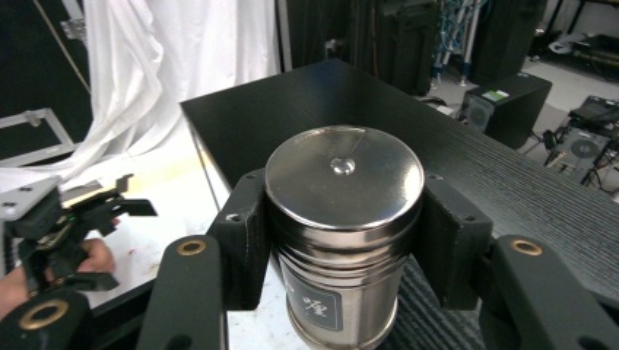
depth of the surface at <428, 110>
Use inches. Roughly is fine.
approx. 12 in
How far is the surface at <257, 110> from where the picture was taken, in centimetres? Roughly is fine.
approx. 32 cm
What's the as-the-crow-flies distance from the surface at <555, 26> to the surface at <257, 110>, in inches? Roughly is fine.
approx. 130 in
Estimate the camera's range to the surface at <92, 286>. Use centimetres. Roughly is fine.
approx. 31 cm
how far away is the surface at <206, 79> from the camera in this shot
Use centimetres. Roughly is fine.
approx. 179 cm
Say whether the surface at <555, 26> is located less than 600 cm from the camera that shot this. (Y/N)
Y
